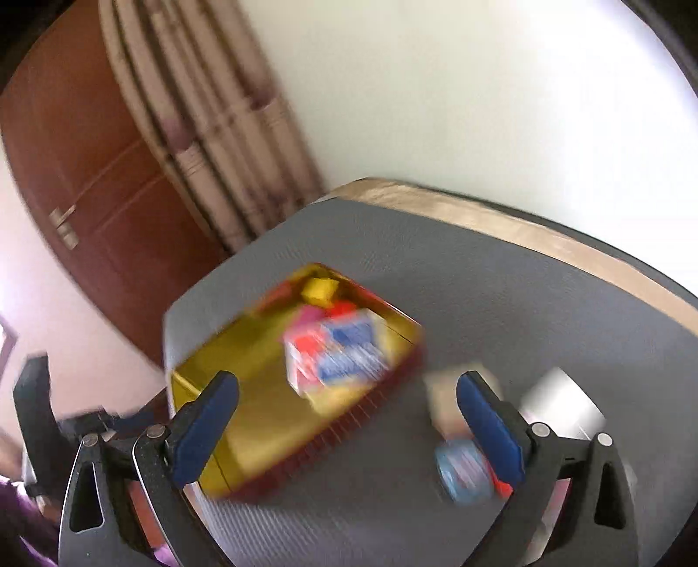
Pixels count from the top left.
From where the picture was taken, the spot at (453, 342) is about 10.7 inches away.
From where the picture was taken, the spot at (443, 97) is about 12.8 inches away.
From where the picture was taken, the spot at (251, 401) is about 11.2 inches away.
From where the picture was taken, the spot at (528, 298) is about 10.3 inches away.
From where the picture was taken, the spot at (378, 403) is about 9.1 inches away.
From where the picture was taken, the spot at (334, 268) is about 16.2 inches away.
